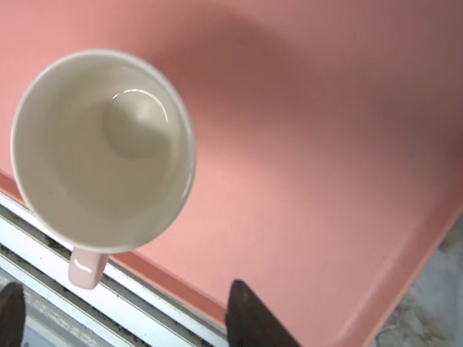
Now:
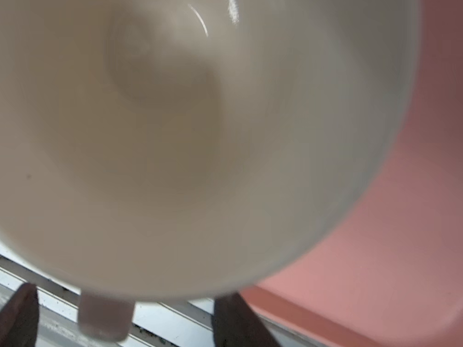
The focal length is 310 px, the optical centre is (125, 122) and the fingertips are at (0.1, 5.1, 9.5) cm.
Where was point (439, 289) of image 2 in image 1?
[334, 308]
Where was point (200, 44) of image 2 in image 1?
[165, 120]
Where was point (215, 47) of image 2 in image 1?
[173, 123]
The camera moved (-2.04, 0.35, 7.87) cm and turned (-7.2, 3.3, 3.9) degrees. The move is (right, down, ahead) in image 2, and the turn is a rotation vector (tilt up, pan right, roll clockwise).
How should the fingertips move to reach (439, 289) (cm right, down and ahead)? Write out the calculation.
In image 1: (334, 308)
Lens distortion: small
With the camera's turn undone = (334, 308) rotated by (7.2, -3.3, -3.9) degrees = (307, 241)
Parallax in x = 307 - 439 = -132 px
Pixels from centre = 307 - 125 = 182 px
Depth = (focal length * move right - pixels from centre * move ahead) / parallax = (310 * (-2.04) - 182 * 7.87) / (-132) = (-632.4 - 1432.34) / (-132) = -2064.74 / (-132) = 15.6 cm
Right of the camera: about 15.9 cm
Down from the camera: about 7.9 cm
Offset = (right, down, depth) - fingertips = (15.9, 7.9, 15.6) - (0.1, 5.1, 9.5) = (15.8, 2.8, 6.1) cm
Between the fingers? no
